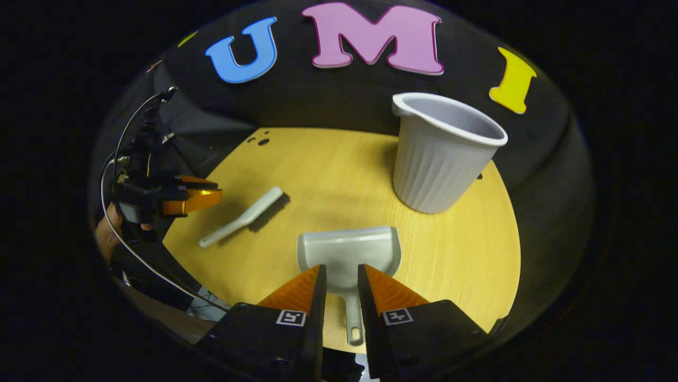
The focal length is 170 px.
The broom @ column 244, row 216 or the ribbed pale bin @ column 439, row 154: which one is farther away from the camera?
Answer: The broom.
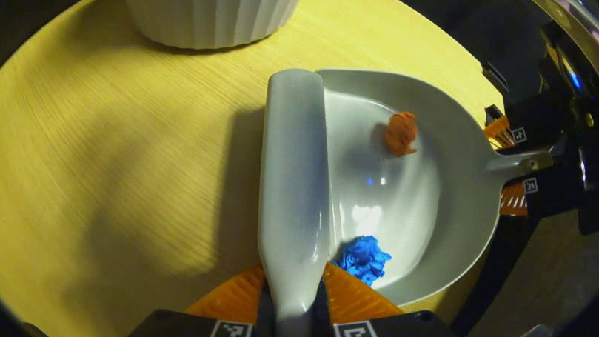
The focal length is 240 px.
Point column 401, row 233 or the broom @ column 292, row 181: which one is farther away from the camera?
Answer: Point column 401, row 233.
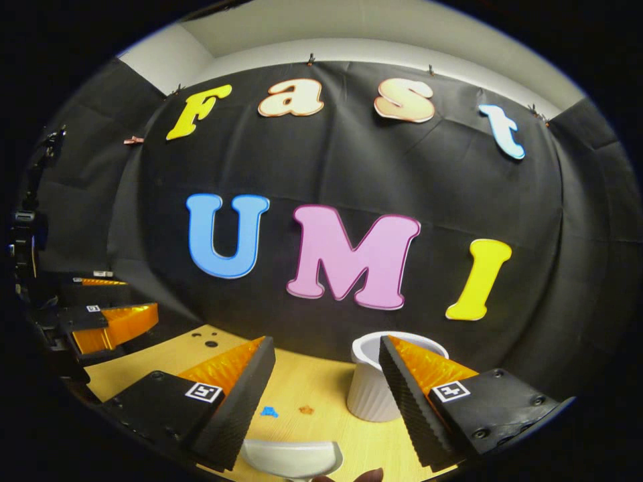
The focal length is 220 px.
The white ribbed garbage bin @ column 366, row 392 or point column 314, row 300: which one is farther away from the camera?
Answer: Point column 314, row 300.
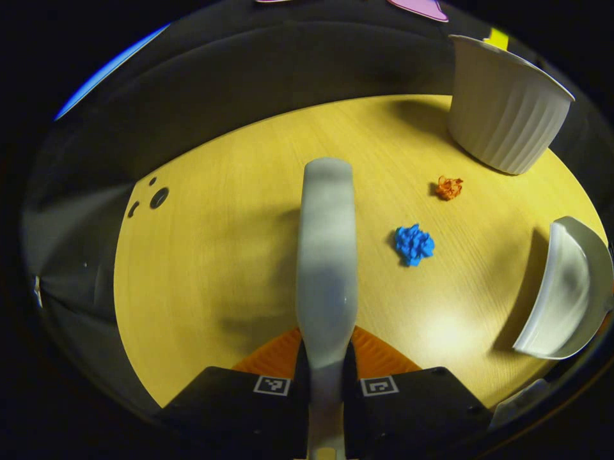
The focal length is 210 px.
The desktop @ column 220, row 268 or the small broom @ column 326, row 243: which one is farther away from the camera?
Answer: The desktop.
